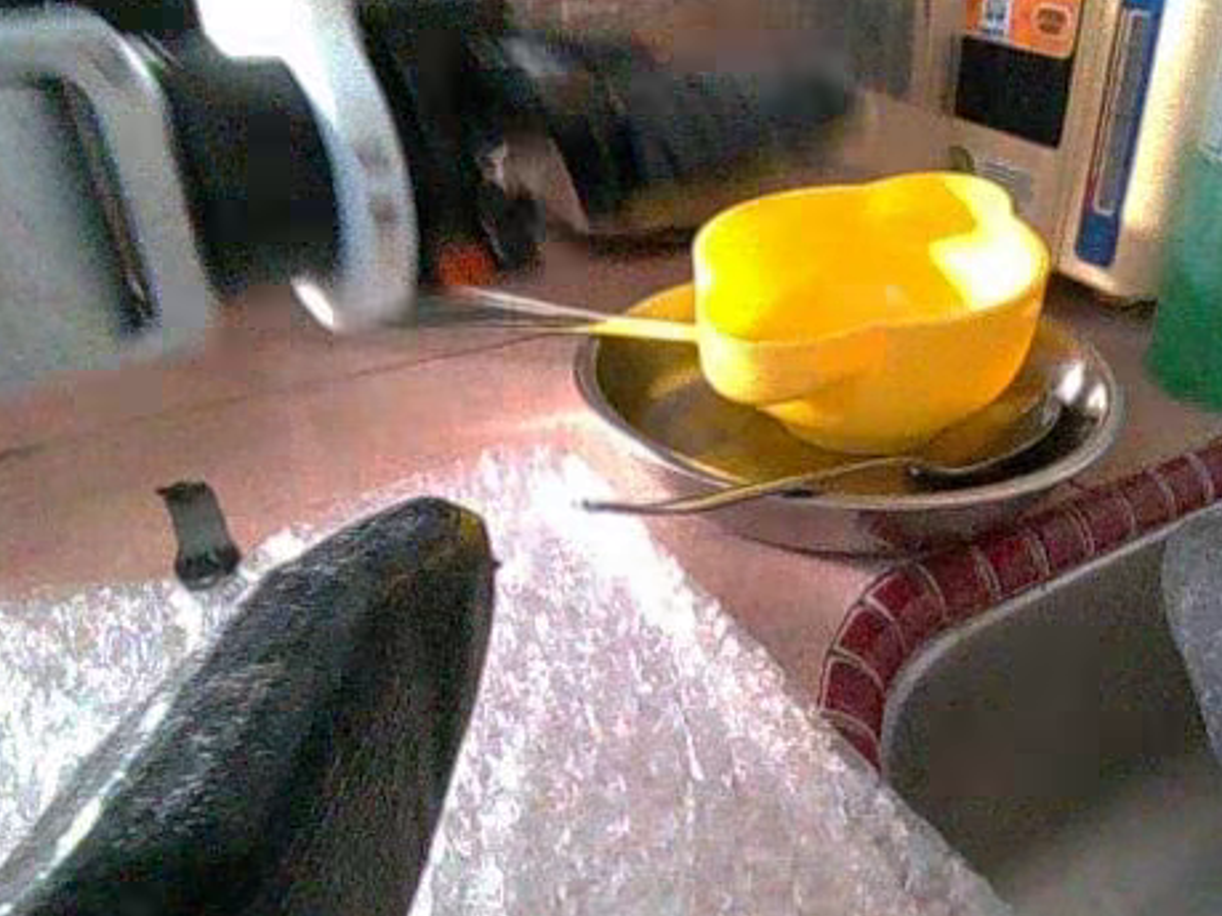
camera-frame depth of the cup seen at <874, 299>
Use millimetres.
372
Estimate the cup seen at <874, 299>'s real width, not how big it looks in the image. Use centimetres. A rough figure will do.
10
